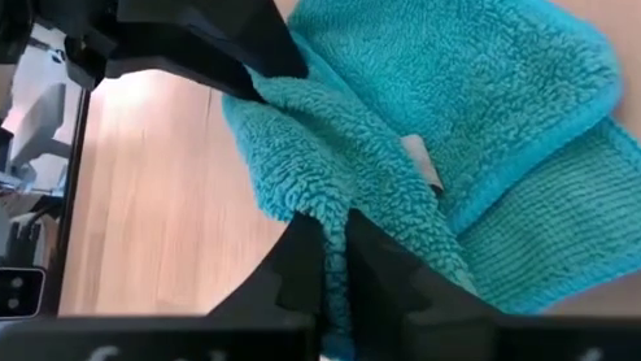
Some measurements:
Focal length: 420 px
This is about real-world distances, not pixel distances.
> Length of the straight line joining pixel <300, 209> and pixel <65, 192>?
421 mm.
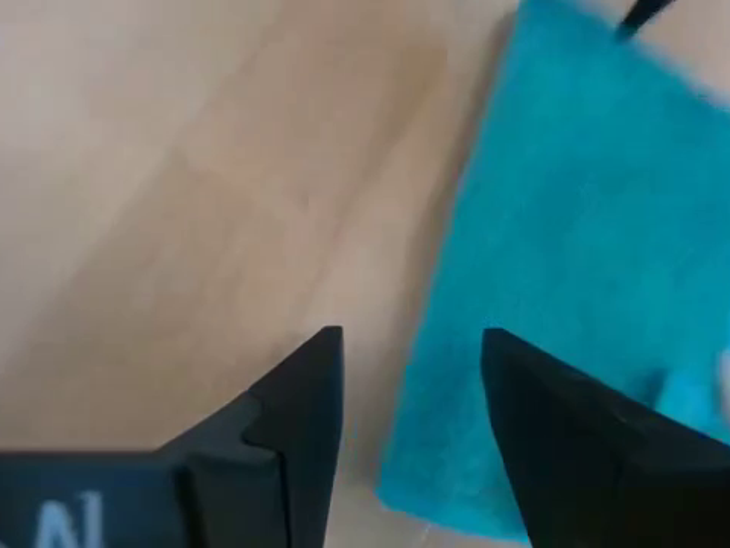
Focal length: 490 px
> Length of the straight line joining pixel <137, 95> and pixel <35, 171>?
30 mm.
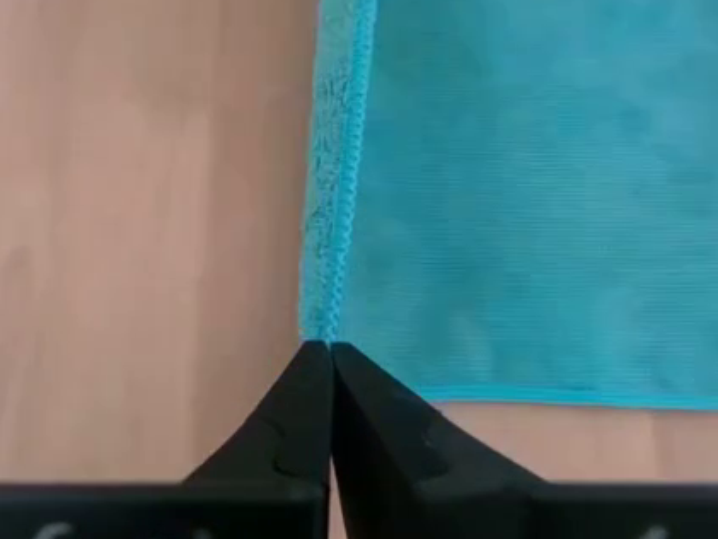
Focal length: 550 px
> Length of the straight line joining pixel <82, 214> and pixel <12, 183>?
25 mm.
